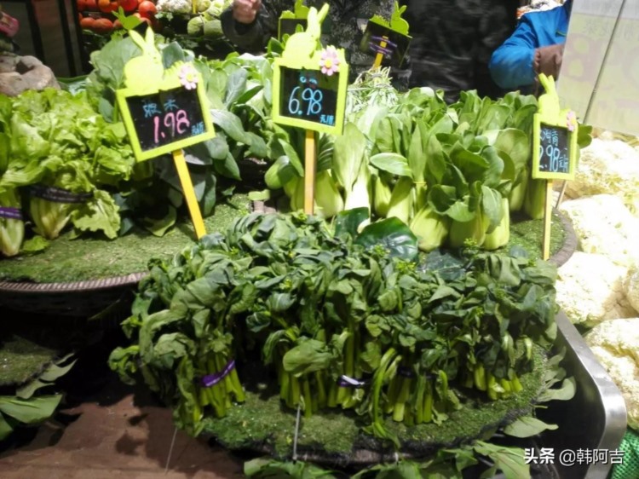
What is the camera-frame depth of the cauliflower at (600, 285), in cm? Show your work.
Edge pixels: (555, 288), (624, 288)
Real size across the line of sight ≈ 21.2 cm
Size in pixels = 624 - 555 = 69 px
Focal length ≈ 500 px
Depth = focal length · real size / size in pixels = 500 · 21.2 / 69 = 153.6 cm
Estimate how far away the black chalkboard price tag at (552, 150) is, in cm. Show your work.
Edge pixels: (541, 119), (541, 179)
Real size across the line of sight ≈ 15.4 cm
Size in pixels = 179 - 119 = 60 px
Depth = focal length · real size / size in pixels = 500 · 15.4 / 60 = 128.3 cm
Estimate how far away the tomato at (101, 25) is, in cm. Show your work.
Edge pixels: (92, 25), (113, 25)
Real size across the line of sight ≈ 11.8 cm
Size in pixels = 113 - 92 = 21 px
Depth = focal length · real size / size in pixels = 500 · 11.8 / 21 = 281.0 cm
